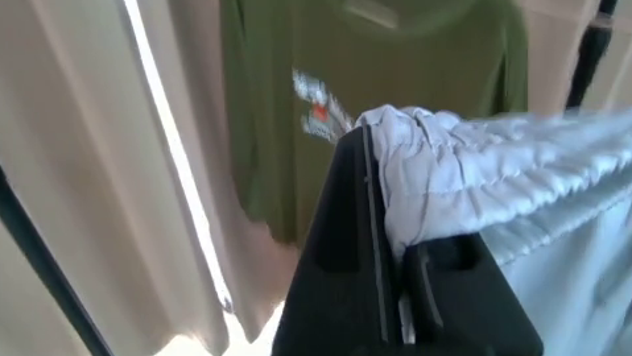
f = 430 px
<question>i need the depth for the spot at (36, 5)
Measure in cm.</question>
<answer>54.5 cm</answer>
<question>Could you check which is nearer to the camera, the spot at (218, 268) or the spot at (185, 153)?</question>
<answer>The spot at (185, 153)</answer>
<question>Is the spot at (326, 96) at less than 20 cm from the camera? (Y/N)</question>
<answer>N</answer>
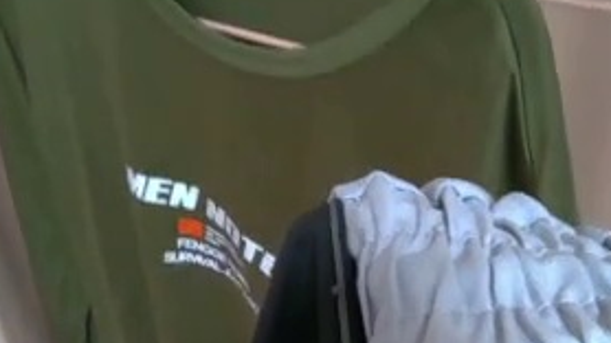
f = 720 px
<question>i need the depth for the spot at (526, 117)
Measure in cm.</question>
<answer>26.0 cm</answer>
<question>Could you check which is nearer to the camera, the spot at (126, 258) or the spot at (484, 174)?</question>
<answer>The spot at (484, 174)</answer>
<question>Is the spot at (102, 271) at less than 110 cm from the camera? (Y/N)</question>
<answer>Y</answer>
